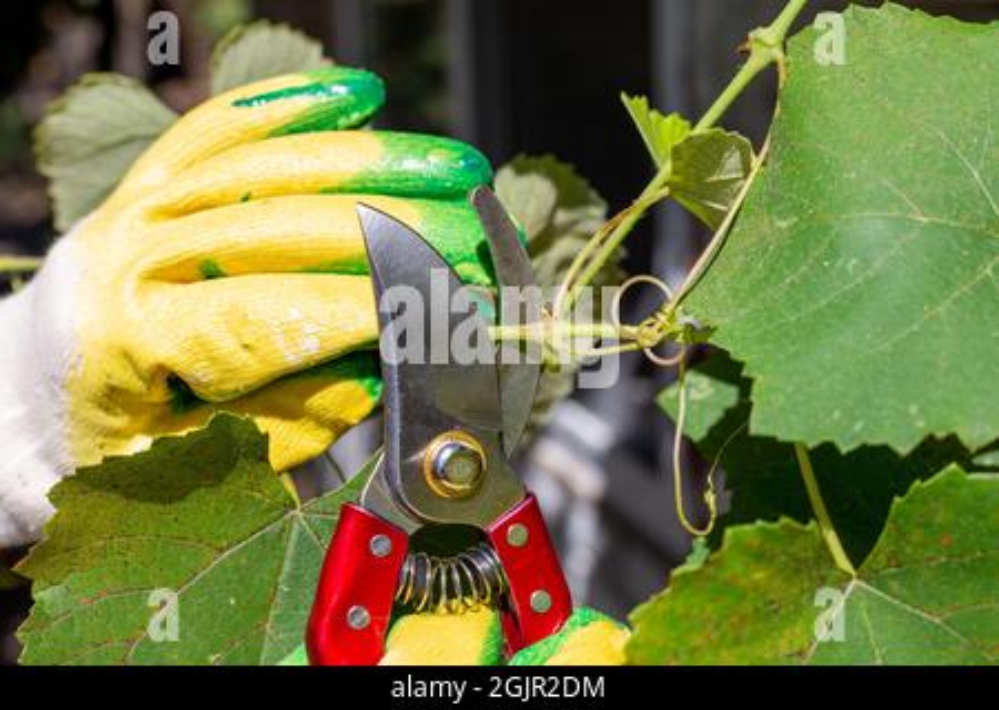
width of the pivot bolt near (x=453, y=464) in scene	1.6 cm
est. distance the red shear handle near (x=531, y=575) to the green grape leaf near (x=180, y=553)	8.7 cm
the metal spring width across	1.4 cm
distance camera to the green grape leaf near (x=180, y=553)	58.9 cm
